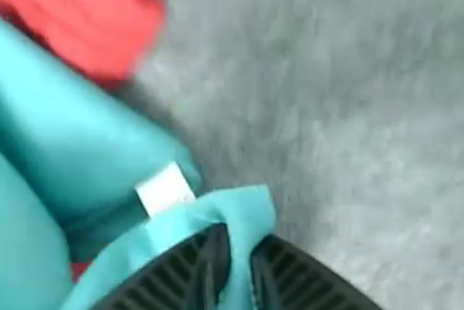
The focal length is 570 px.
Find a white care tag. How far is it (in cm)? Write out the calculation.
Pixel: (166, 191)
Opposite edges: (142, 204), (185, 180)
Span in pixels = √((185 - 142)² + (204 - 180)²) = 49 px
True span ≈ 1.3 cm
Depth = focal length × true span / span in pixels = 570 × 1.3 / 49 = 15.1 cm
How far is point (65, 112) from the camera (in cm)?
14.5
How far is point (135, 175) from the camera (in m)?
0.152
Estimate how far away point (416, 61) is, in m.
0.151
